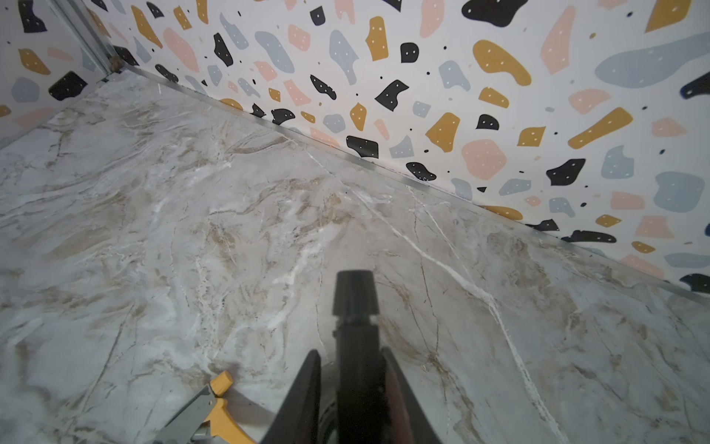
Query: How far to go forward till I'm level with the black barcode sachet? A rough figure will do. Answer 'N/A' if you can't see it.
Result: N/A
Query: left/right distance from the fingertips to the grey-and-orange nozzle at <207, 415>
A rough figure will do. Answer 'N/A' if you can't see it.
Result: Roughly 0.12m left for the grey-and-orange nozzle at <207, 415>.
